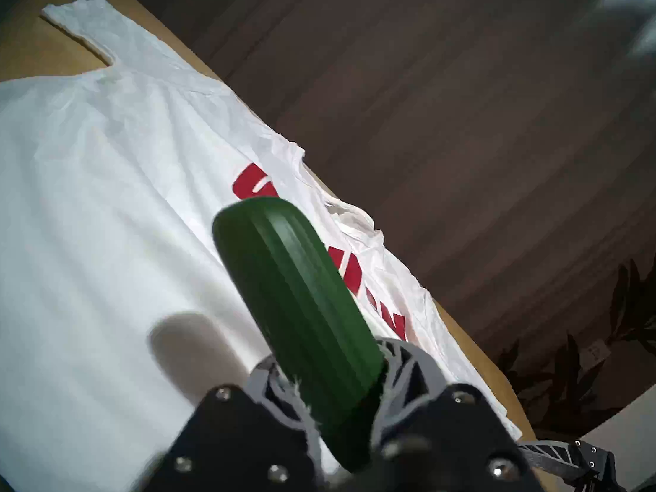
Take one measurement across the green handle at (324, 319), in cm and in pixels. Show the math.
True size ≈ 3.0 cm
Edge pixels: (271, 349), (355, 302)
Size in pixels = sqrt((355 - 271)^2 + (349 - 302)^2) = 96 px
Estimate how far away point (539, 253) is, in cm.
110.6
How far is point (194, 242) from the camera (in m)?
0.149
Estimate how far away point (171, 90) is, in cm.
24.4
